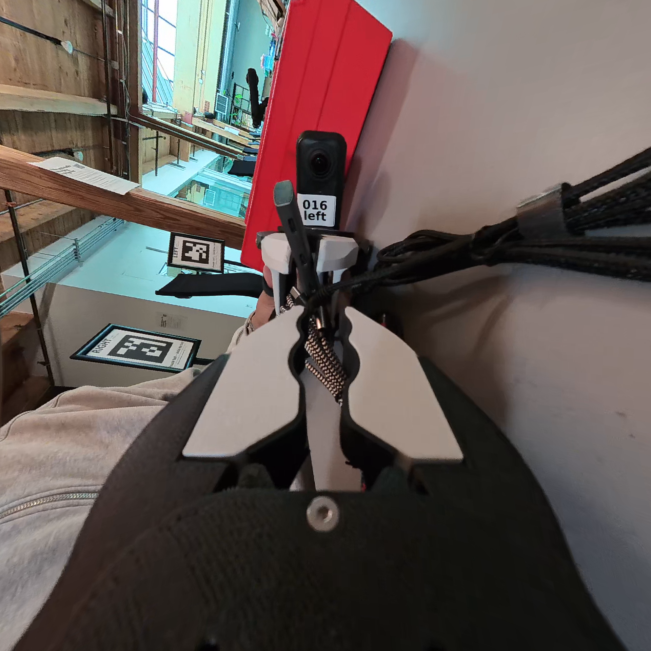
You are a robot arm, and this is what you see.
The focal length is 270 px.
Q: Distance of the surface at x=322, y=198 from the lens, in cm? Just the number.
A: 26
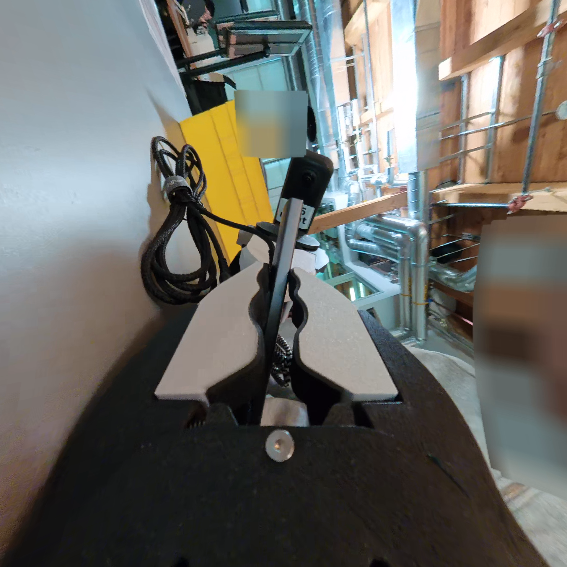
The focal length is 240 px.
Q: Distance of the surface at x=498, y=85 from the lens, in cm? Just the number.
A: 225
